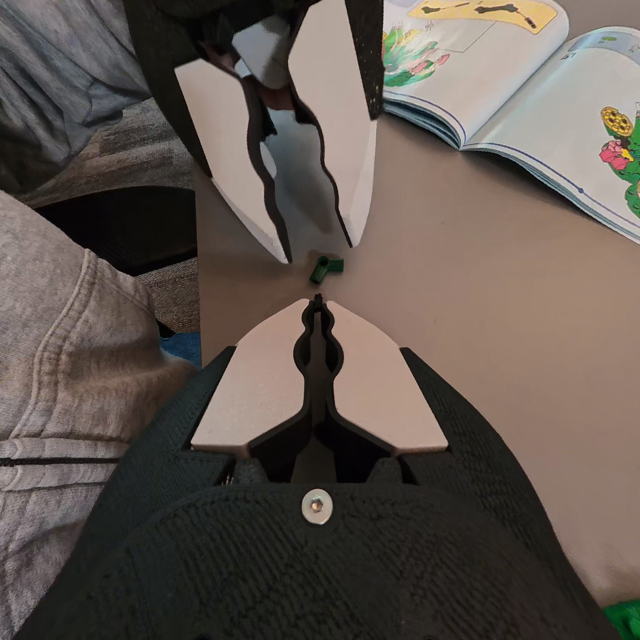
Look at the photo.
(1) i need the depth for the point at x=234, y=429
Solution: 2.7 inches
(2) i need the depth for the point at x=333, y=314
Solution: 4.5 inches
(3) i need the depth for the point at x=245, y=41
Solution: 4.8 inches
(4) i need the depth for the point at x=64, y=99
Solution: 7.7 inches
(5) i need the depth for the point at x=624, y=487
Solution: 4.6 inches
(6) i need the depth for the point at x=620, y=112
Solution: 6.5 inches
